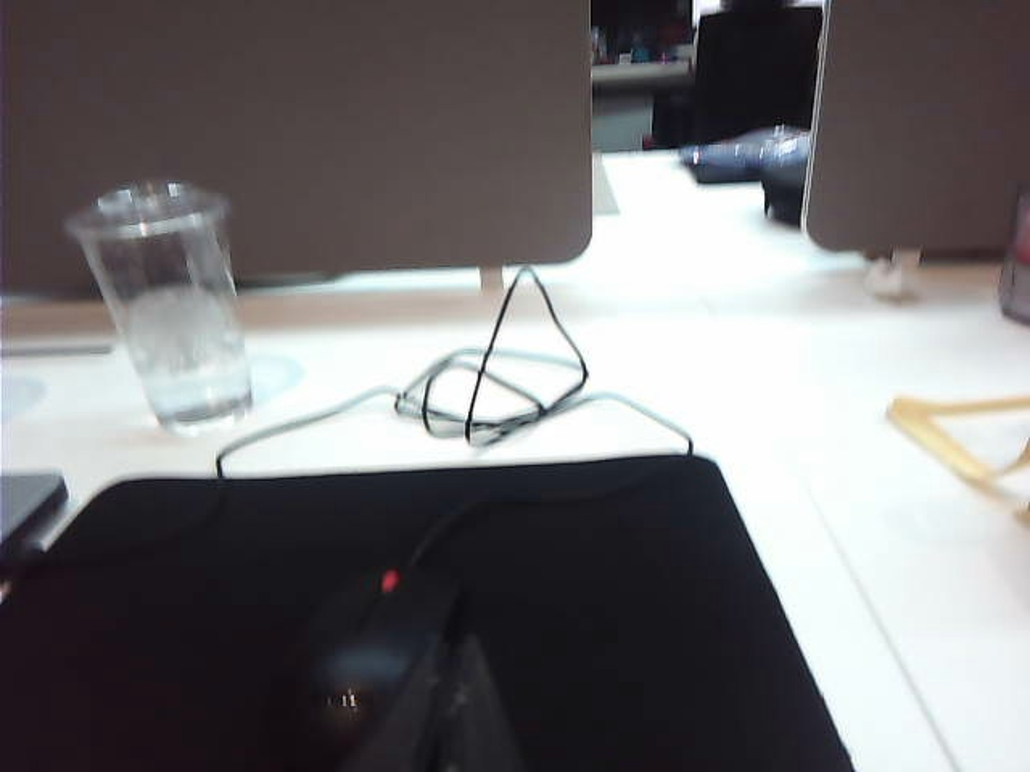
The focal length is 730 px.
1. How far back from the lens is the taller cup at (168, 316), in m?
Relative to the camera, the taller cup at (168, 316) sits at a depth of 0.453 m.
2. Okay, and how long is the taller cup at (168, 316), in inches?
The overall length of the taller cup at (168, 316) works out to 6.5 in.
